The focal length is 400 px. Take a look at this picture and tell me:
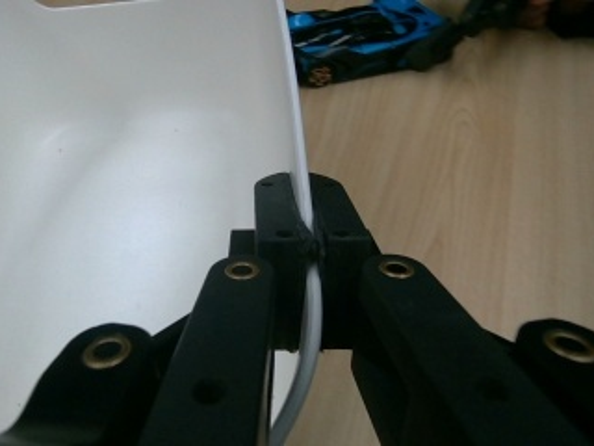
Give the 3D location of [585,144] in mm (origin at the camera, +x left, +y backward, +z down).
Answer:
(-201, -294, -55)

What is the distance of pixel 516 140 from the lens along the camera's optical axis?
295 mm

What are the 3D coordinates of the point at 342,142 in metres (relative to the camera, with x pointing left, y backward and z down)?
(-0.032, -0.289, -0.057)

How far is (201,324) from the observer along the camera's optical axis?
0.06m

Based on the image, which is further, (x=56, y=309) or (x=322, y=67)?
(x=322, y=67)

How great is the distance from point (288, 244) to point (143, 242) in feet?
0.62

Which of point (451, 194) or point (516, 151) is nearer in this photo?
point (451, 194)

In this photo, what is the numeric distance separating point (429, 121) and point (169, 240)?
0.20 meters

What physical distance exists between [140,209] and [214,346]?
22.2 cm

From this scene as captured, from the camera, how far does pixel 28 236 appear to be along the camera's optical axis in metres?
0.25

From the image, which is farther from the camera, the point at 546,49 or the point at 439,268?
the point at 546,49

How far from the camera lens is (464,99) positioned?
1.029ft

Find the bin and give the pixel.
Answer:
(299,140)

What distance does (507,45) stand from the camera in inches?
13.86

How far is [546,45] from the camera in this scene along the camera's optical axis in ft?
1.16

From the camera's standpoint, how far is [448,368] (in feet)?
0.18

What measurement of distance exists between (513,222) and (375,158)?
0.308 ft

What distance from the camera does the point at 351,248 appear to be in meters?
0.08
